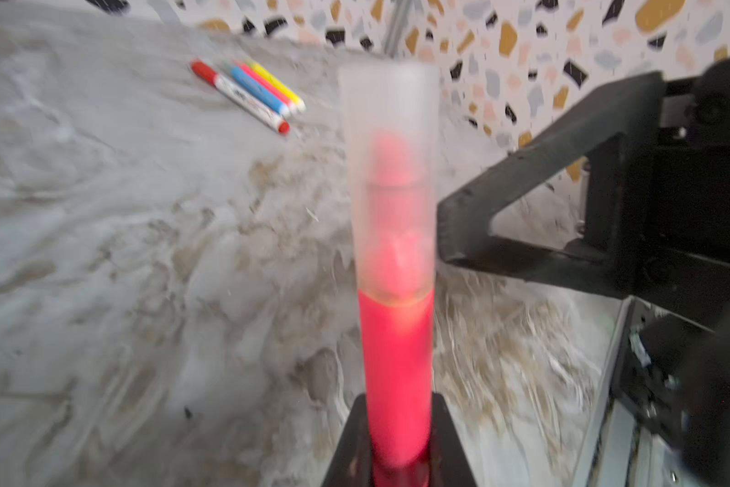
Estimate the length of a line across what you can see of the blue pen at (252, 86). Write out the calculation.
Actual size: about 10.4 cm
Edge pixels: (230, 68), (288, 115)
Apparent size = sqrt((288 - 230)^2 + (115 - 68)^2) = 75 px
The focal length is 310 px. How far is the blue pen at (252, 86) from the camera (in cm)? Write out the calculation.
Depth = focal length * actual size / apparent size = 310 * 10.4 / 75 = 43.0 cm
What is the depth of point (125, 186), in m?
0.252
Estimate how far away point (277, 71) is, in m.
0.488
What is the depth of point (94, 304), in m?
0.191
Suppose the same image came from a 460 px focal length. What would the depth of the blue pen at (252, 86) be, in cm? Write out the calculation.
Depth = focal length * actual size / apparent size = 460 * 10.4 / 75 = 63.8 cm
